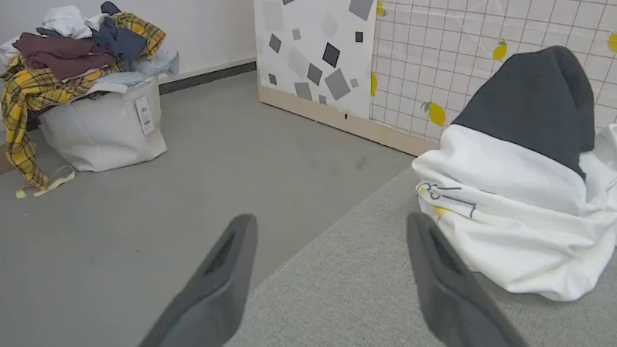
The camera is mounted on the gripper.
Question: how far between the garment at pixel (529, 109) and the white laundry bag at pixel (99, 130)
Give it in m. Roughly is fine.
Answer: About 1.16m.

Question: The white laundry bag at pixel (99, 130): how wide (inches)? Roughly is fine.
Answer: About 9in.

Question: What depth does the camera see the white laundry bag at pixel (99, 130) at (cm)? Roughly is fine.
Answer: About 113cm.

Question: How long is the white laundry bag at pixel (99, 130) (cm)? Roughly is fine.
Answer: About 34cm.

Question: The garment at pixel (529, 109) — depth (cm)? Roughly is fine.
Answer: About 31cm.

